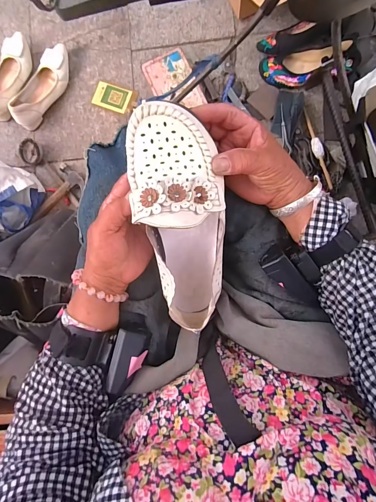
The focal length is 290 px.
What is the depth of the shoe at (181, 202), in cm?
28.5
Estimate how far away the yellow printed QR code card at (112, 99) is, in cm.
79.8
